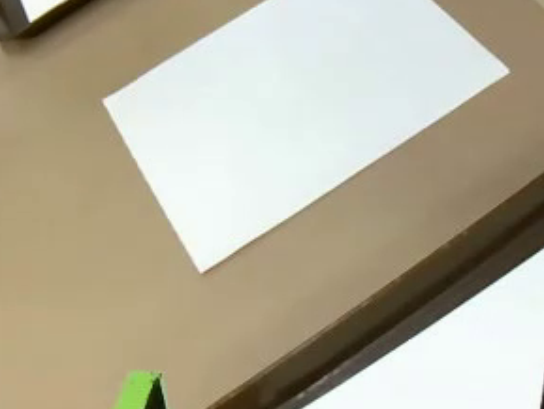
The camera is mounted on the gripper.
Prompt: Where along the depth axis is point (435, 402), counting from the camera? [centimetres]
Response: Looks like 41.9cm.

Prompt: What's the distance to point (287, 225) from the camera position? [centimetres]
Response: Its depth is about 51.1cm.

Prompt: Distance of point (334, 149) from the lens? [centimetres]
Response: It's 53.1cm away.

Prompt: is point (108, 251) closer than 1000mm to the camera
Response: yes

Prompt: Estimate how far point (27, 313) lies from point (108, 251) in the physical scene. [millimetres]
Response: Somewhere around 87mm.

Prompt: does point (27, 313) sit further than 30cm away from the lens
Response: yes

